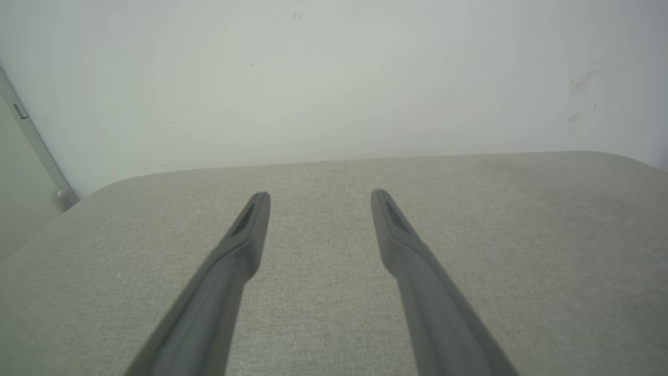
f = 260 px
(1) I'd like the distance from the camera to the spot at pixel (150,242). [millimetres] Number only.
Solution: 301
(2) For the spot at pixel (469,93) and the spot at pixel (55,332), how much farther from the camera is the first (millimetres)? Number only.
Solution: 425
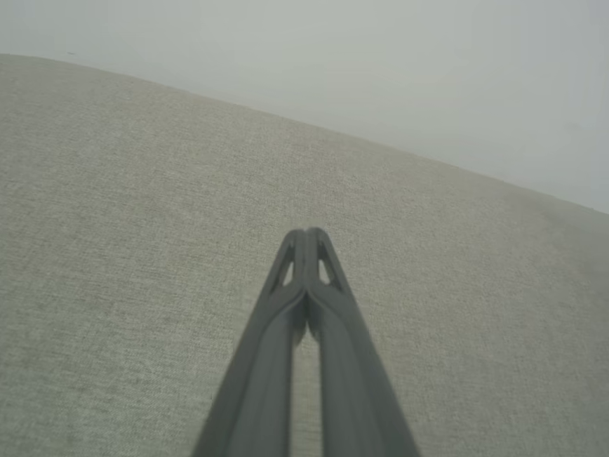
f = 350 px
(3) I'd like the distance from the camera to the spot at pixel (482,354). [millimetres] Number only.
Solution: 237
(4) For the spot at pixel (544,338) and the spot at pixel (99,291), how much farther from the camera is the first (millimetres)? Number only.
Solution: 59
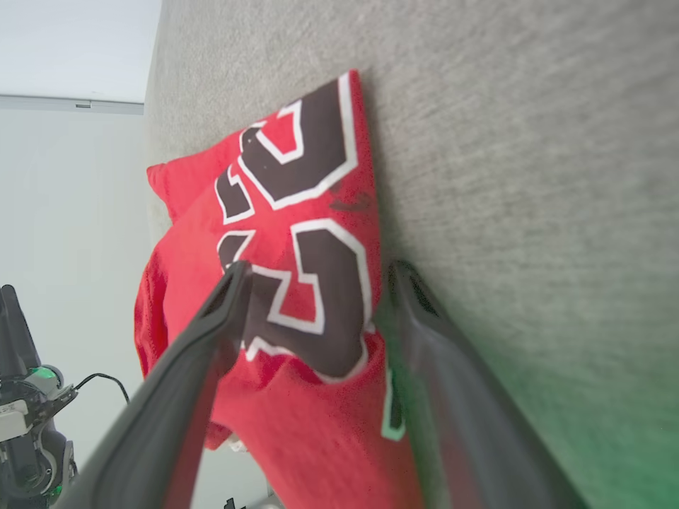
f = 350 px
(5) I'd like the distance from the camera to the spot at pixel (90,63). [millimetres] Number only.
Solution: 676
